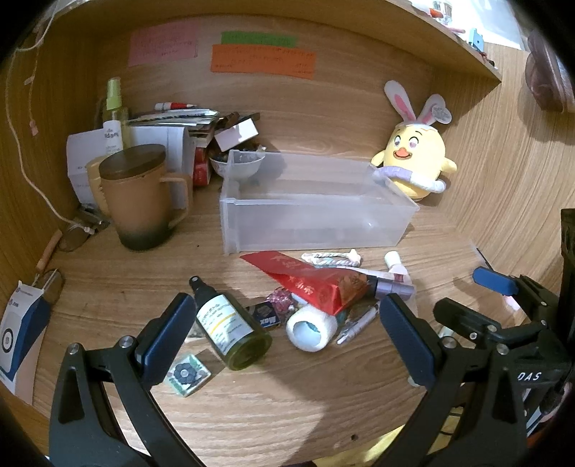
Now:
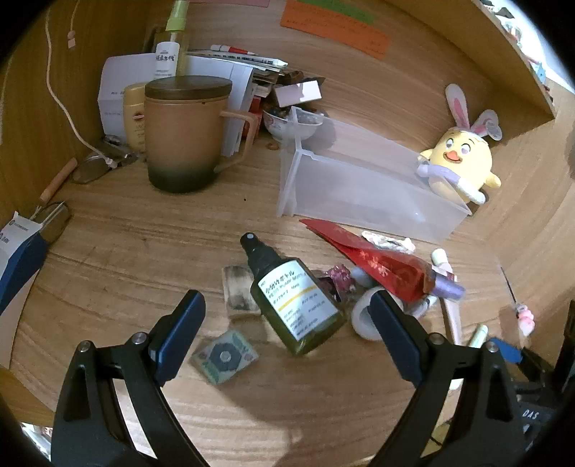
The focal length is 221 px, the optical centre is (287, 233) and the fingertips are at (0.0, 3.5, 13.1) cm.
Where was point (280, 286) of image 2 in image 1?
[209, 316]
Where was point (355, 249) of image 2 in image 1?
[284, 275]
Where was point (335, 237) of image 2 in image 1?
[268, 267]
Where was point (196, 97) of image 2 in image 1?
[135, 173]
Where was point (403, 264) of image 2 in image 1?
[321, 282]
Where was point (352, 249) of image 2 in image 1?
[282, 275]
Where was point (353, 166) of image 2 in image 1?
[289, 197]
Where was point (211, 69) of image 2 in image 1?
[150, 136]
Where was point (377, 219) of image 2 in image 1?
[321, 239]
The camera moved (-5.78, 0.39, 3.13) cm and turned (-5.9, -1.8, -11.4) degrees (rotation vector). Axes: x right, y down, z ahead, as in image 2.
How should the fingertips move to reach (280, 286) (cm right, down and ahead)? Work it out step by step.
Same point in image 1: (209, 316)
Lens distortion: too large to triangulate
Depth by eye ≈ 12.2 cm
Right of the camera = (x - centre x) * depth / focal length = (280 - 287) * 12.2 / 221 = -0.4 cm
Down from the camera = (y - centre y) * depth / focal length = (286 - 233) * 12.2 / 221 = 2.9 cm
From the fingertips = (right, down, depth) - fingertips = (-0.4, 2.9, 12.2) - (0.0, 3.5, 13.1) = (-0.4, -0.6, -0.9) cm
Is that point where the fingertips would close? yes
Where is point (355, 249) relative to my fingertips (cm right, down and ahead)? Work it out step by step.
Same point in image 1: (284, 275)
Lens distortion: small
Without the rotation = (284, 275) rotated by (5.9, 1.8, 11.4) degrees = (285, 251)
Disparity in x = 285 - 355 = -70 px
Pixels from centre = 285 - 287 = -2 px
Depth = (focal length * move right - pixels from centre * move ahead) / disparity = (221 * (-5.78) - (-2) * 3.13) / (-70) = (-1277.38 - (-6.26)) / (-70) = -1271.12 / (-70) = 18.2 cm
Right of the camera ≈ 5.7 cm
Down from the camera ≈ 1.4 cm
From the fingertips = (right, down, depth) - fingertips = (5.7, 1.4, 18.2) - (0.0, 3.5, 13.1) = (5.7, -2.1, 5.1) cm
Is that point where the fingertips would close? no
